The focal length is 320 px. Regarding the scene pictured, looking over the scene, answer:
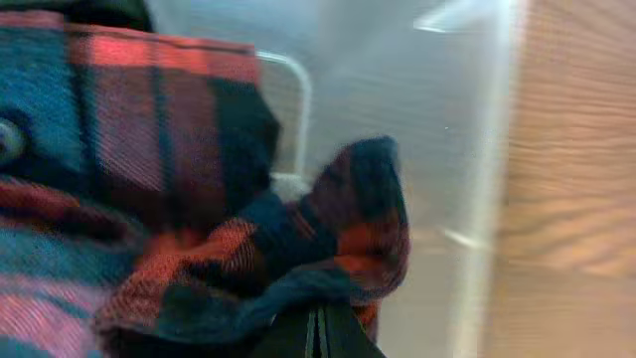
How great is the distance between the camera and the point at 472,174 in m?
0.238

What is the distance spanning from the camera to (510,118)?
24.5cm

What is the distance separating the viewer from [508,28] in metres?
0.239

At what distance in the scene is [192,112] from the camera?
6.82 inches

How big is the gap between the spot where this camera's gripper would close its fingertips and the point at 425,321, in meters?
0.177

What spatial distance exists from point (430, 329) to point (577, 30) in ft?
0.866

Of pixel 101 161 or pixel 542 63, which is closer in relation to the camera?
pixel 101 161

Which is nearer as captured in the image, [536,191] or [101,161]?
[101,161]

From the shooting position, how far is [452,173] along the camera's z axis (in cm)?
23.3

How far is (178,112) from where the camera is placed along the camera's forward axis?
170mm

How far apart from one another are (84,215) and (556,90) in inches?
13.13

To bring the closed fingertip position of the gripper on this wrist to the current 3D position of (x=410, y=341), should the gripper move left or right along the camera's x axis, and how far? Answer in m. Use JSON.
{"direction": "right", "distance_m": 0.070}

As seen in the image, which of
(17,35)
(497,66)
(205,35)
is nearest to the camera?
(17,35)

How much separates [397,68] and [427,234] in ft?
0.386

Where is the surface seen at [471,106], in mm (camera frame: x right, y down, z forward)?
(114, -51, 234)

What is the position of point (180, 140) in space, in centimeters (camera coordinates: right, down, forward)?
(-7.2, -2.0, 17.2)

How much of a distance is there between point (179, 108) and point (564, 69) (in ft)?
0.954

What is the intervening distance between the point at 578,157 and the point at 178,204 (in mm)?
311

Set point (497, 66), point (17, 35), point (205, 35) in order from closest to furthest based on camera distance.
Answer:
point (17, 35) → point (205, 35) → point (497, 66)

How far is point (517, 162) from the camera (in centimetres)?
24.9

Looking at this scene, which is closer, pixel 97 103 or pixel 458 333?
pixel 97 103

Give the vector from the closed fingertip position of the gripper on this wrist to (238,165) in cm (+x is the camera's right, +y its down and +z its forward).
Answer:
(-4.3, -4.2, 8.9)

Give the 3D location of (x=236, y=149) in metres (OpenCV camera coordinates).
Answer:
(-0.045, -0.016, 0.183)

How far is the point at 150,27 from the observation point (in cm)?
17.1

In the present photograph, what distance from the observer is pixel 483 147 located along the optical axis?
0.239 meters

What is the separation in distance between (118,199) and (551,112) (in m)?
0.310

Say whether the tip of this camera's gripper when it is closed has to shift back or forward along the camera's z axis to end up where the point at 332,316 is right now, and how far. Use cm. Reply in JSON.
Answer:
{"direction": "back", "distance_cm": 2.9}
